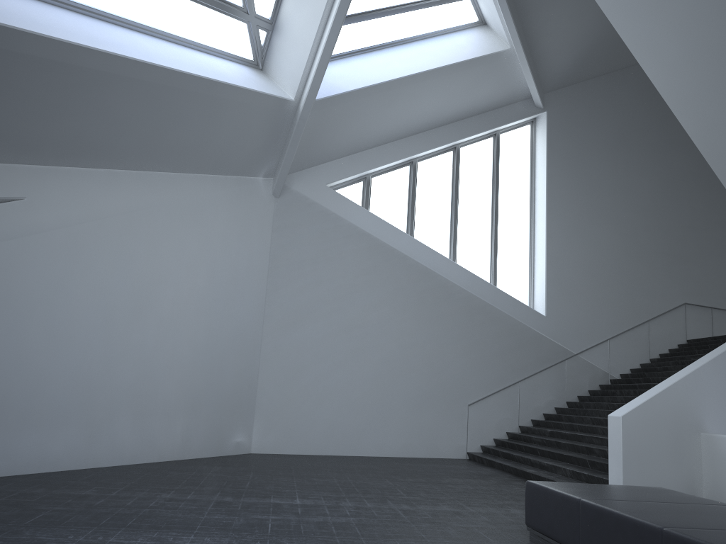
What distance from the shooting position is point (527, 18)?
48.1 ft

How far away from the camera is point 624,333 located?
58.0 ft

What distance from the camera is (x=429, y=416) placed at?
14.8 meters

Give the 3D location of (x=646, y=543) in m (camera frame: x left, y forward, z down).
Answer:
(-1.93, 4.29, 1.85)

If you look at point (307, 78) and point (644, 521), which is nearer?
point (644, 521)

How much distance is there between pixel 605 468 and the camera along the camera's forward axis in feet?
33.4

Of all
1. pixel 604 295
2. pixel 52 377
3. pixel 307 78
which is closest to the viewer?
pixel 52 377

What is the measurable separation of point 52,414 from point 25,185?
126 inches

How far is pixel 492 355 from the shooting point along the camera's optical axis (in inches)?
623

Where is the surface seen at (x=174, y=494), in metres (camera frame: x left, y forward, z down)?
(2.28, 7.58, 2.68)

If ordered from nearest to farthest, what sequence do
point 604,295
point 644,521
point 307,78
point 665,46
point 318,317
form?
point 644,521 < point 665,46 < point 307,78 < point 318,317 < point 604,295

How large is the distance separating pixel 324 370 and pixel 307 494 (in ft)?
19.2

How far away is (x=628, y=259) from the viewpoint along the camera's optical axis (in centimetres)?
1819

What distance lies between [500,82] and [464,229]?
12.7 feet

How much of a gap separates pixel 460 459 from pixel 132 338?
329 inches

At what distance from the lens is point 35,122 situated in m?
8.33

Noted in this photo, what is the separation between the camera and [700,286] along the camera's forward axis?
19224mm

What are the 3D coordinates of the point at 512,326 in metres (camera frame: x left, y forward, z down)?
(-3.84, 16.19, 1.42)

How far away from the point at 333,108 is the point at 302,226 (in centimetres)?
271

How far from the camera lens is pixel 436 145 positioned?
52.9 feet

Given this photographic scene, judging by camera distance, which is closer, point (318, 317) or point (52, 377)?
point (52, 377)

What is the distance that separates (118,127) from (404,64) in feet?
23.0

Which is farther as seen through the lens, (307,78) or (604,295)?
(604,295)
